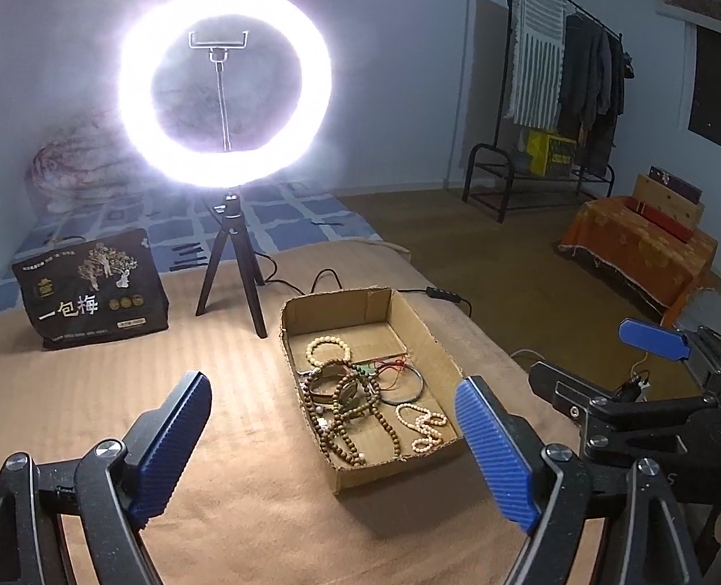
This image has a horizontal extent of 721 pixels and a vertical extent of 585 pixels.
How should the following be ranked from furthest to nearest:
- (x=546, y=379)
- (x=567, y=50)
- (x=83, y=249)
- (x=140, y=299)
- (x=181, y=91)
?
1. (x=567, y=50)
2. (x=181, y=91)
3. (x=140, y=299)
4. (x=83, y=249)
5. (x=546, y=379)

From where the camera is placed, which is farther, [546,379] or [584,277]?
[584,277]

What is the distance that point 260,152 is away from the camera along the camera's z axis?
0.41 meters

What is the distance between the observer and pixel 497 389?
1.482 feet

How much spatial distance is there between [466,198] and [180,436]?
218.5 centimetres

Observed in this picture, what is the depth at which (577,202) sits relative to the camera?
94.74 inches

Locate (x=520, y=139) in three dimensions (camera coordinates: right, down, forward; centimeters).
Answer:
(106.1, -97.9, 199.8)

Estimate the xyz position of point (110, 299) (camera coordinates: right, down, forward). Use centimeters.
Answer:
(-36.9, 1.3, 43.2)

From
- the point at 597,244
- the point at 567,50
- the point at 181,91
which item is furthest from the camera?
the point at 567,50

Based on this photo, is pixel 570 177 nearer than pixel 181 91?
No

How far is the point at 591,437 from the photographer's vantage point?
0.10 meters

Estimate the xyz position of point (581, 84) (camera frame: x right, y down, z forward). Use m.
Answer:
(1.403, -1.252, 1.600)

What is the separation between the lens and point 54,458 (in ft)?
0.88

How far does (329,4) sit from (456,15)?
0.81 m

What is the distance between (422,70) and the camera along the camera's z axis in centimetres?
173.5

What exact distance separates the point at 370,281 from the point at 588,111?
2044 millimetres

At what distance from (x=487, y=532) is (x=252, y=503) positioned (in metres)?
0.24

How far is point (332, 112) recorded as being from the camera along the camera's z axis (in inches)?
66.11

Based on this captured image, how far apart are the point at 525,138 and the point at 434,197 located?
2.498 feet

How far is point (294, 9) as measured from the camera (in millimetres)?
305

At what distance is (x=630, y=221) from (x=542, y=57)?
105.3cm

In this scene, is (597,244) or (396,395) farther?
(597,244)

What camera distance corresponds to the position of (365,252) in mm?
739
